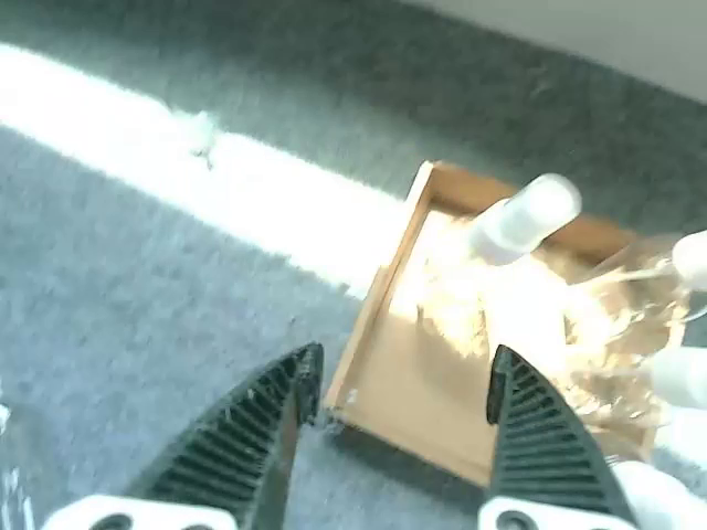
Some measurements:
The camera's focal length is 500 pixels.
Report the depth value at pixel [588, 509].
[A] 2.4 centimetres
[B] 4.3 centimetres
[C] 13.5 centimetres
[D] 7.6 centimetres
D
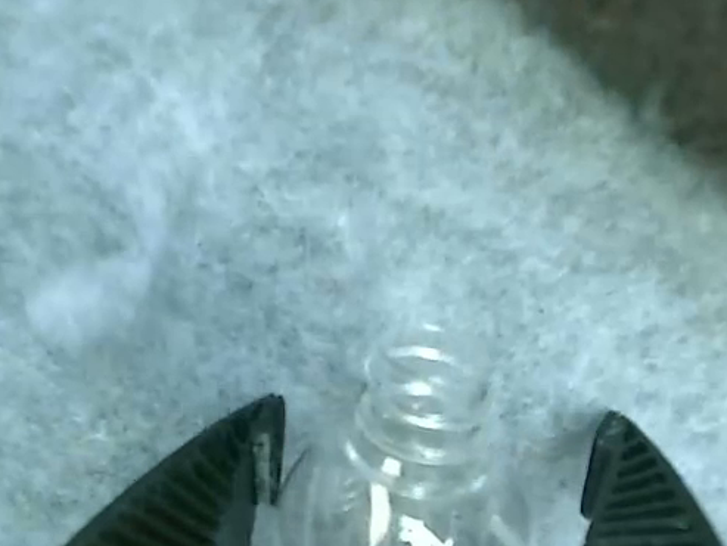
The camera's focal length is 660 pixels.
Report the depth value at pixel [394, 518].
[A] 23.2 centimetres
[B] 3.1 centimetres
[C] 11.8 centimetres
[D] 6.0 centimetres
C
